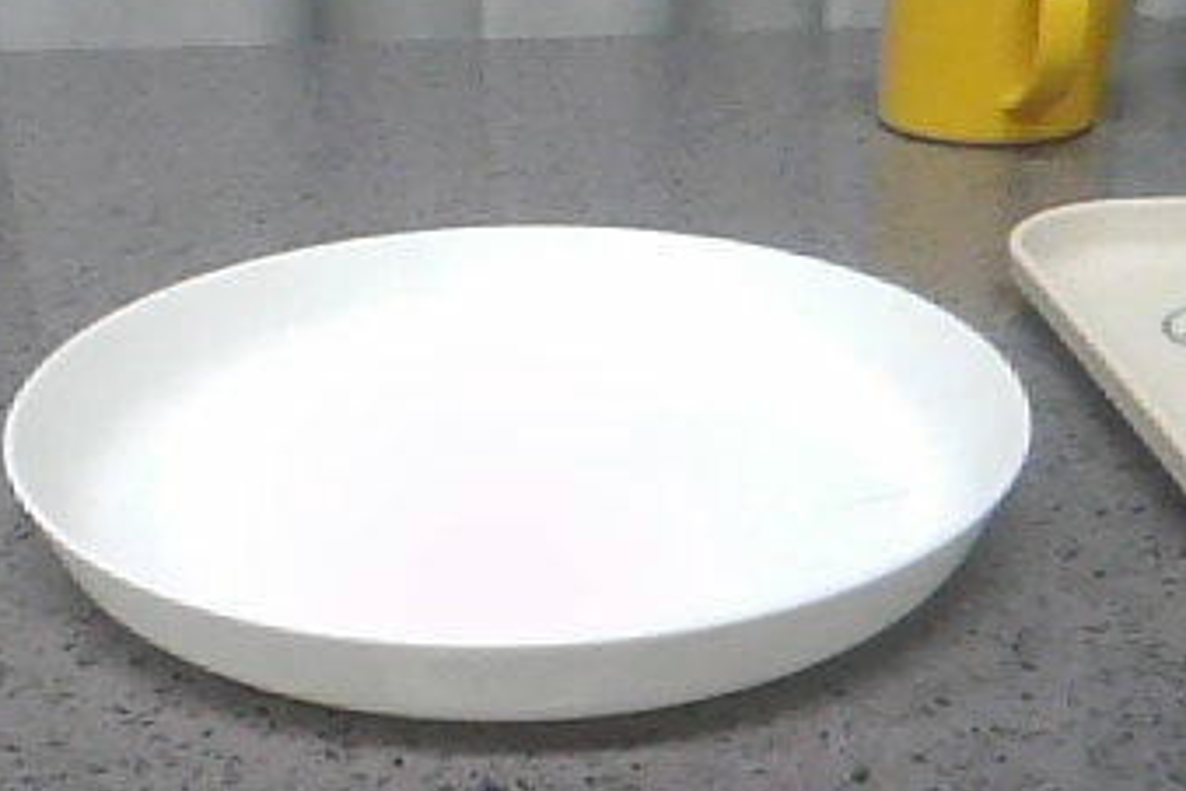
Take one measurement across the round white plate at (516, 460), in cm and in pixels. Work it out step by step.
Real size ≈ 16.9 cm
Edge pixels: (8, 476), (1016, 476)
Size in pixels = 1016 - 8 = 1008 px
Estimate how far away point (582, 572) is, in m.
0.298
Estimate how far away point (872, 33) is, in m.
0.689
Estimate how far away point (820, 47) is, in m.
0.666
